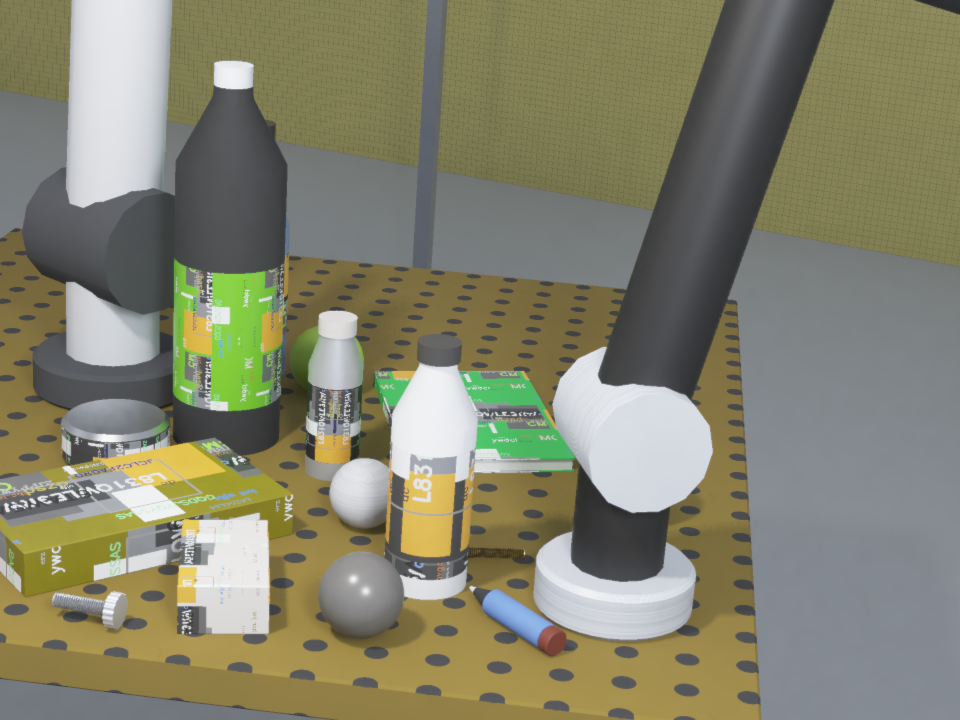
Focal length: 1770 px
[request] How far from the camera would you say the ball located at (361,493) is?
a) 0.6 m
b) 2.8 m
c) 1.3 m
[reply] c)
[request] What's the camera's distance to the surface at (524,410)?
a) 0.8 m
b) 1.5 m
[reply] b)
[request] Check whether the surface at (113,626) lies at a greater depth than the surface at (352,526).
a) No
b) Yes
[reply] a)
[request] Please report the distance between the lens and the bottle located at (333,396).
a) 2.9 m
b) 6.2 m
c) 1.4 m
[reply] c)
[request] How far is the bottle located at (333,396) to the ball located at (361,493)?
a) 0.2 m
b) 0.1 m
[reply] b)
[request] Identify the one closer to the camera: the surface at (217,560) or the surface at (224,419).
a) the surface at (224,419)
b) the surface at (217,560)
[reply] b)
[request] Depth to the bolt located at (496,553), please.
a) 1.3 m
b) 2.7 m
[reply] a)
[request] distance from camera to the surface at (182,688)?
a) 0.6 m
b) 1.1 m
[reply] b)
